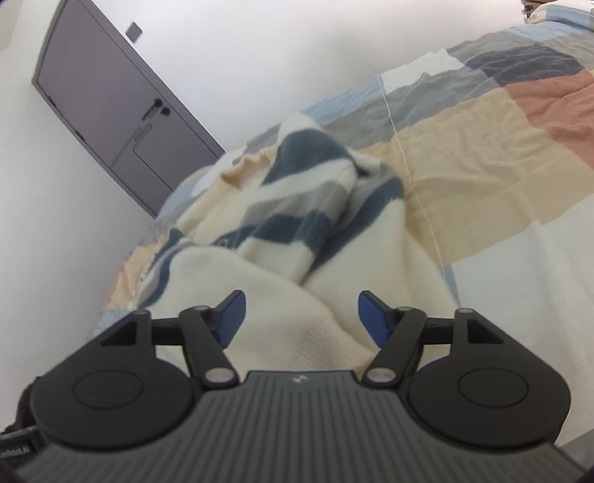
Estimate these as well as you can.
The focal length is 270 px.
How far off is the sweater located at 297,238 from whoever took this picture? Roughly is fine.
Roughly 11 inches.
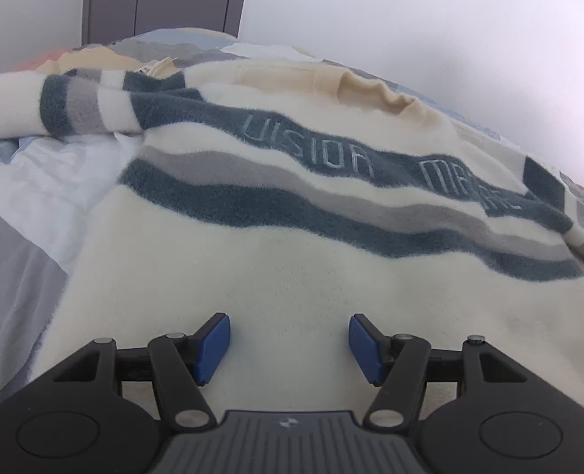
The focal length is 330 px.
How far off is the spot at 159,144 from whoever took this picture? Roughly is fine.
Roughly 9 inches.
